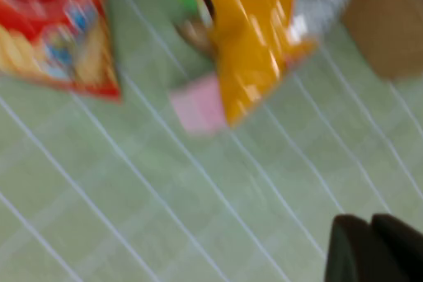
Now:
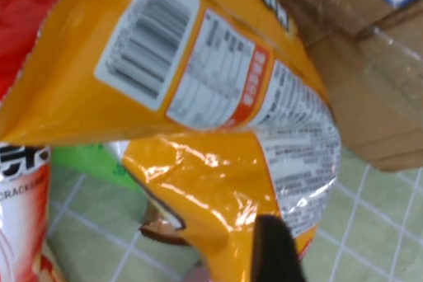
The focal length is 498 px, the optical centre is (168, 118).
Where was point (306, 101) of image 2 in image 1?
out of view
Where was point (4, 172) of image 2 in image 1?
out of view
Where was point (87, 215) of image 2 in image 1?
[137, 0]
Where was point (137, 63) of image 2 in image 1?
out of view
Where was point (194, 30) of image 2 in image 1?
out of view
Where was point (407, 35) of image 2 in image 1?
out of view
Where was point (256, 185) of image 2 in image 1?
out of view
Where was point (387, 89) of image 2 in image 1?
out of view
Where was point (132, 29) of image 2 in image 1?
out of view
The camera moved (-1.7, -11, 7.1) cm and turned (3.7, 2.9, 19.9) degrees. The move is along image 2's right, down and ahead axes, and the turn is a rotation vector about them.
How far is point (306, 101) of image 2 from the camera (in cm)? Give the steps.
Same point in image 1: out of view, so can't triangulate
Estimated depth ≈ 21.0 cm
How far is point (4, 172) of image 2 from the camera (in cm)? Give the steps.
Same point in image 1: out of view, so can't triangulate
Estimated depth ≈ 20.0 cm
